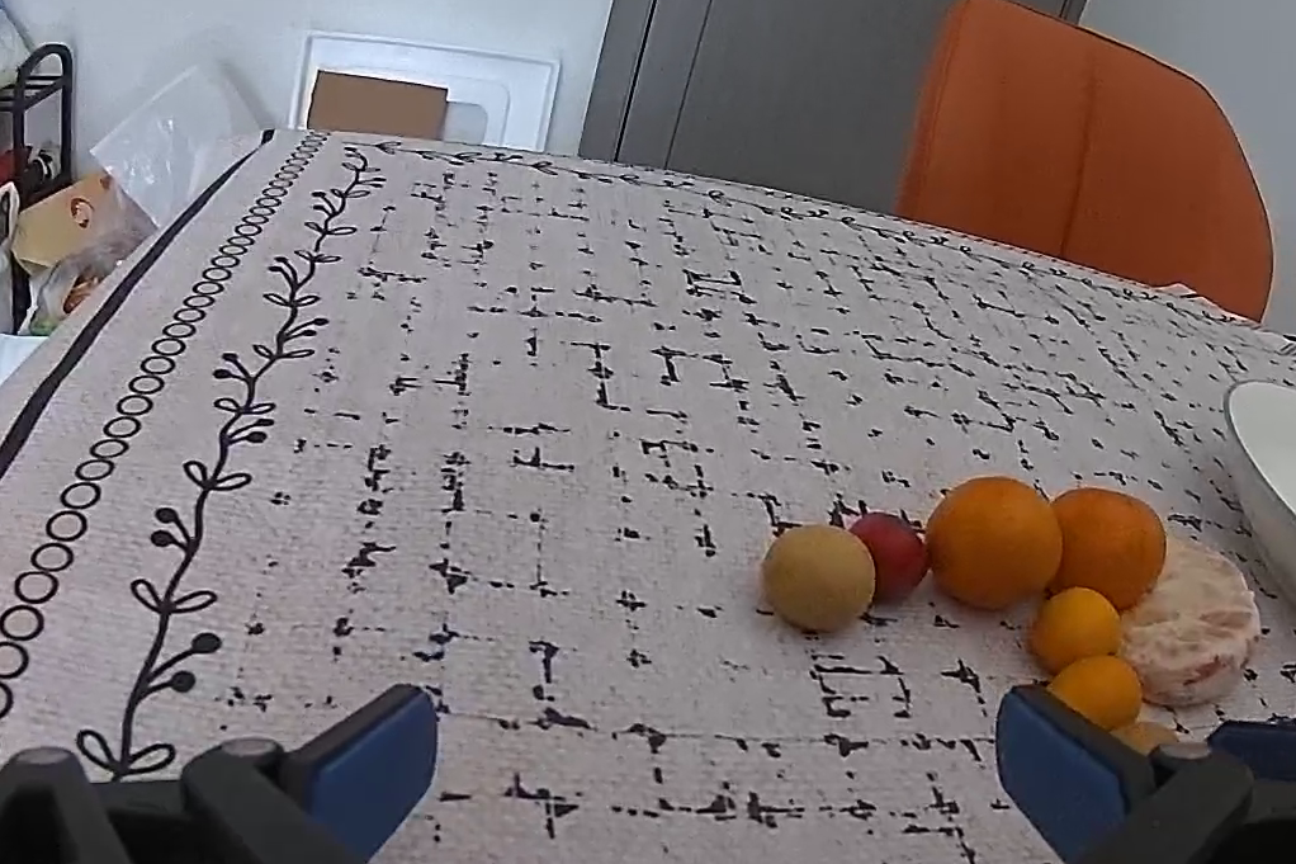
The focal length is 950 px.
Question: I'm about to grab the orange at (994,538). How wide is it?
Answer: 3.7 centimetres wide.

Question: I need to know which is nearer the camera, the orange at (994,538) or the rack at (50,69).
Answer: The nearer one is the orange.

